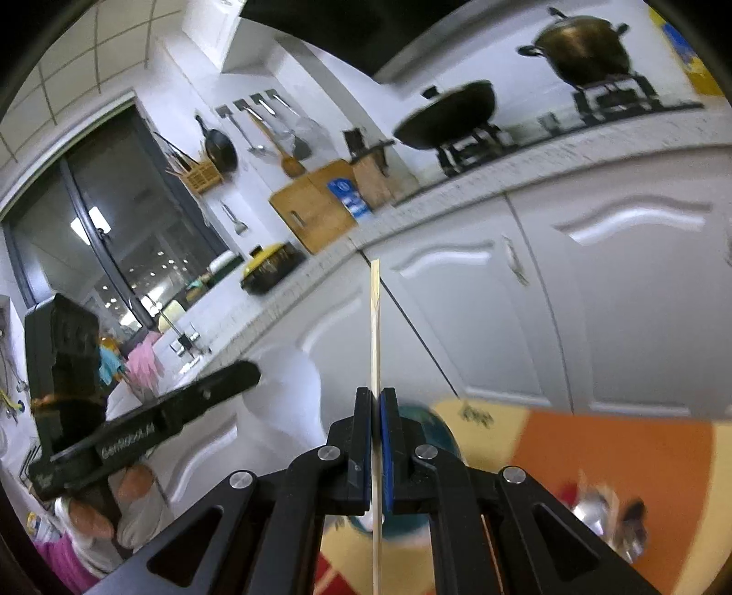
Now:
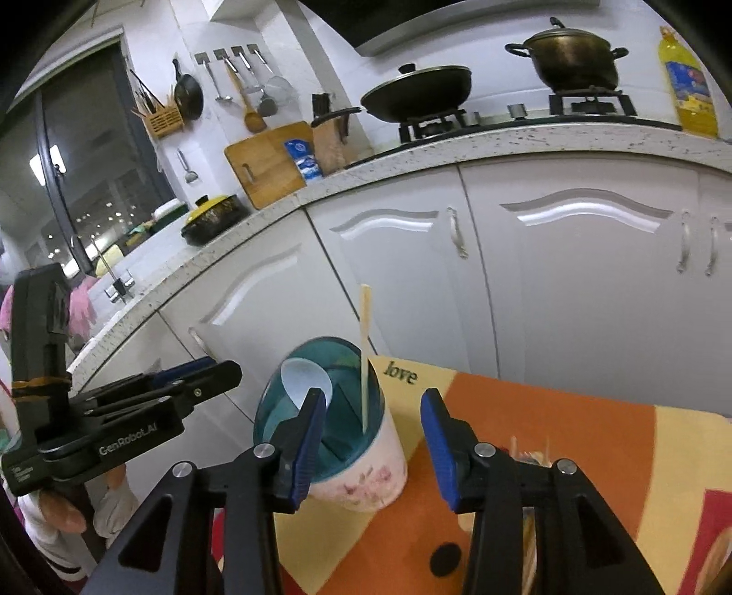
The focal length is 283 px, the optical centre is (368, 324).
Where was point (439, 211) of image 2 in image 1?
[495, 241]
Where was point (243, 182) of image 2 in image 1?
[293, 229]
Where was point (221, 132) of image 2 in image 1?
[261, 181]
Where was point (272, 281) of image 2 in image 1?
[339, 327]
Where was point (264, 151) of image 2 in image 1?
[308, 194]
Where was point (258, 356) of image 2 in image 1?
[333, 401]
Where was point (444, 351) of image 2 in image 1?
[514, 375]
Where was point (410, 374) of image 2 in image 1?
[485, 415]
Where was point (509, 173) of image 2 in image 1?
[556, 193]
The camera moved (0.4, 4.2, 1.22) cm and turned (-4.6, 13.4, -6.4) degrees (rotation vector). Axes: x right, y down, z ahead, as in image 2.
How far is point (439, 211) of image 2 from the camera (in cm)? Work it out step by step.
Match in image 1: (495, 241)
Lens distortion: too large to triangulate
Estimated depth: about 50.3 cm
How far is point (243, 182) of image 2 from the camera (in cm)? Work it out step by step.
Match in image 1: (293, 229)
Lens distortion: too large to triangulate
Estimated depth: about 82.4 cm
